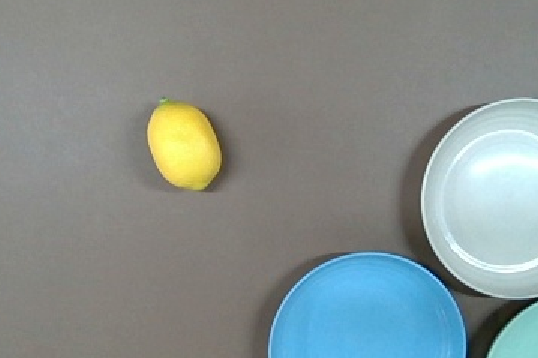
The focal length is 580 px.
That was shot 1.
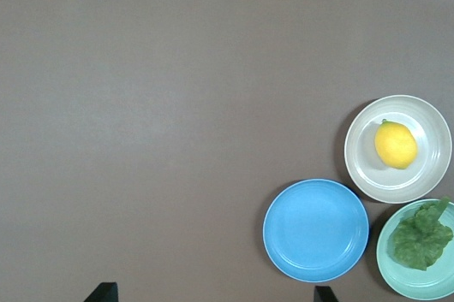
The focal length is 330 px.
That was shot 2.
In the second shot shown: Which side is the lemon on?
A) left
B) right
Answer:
B
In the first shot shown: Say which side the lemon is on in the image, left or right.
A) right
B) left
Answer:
B
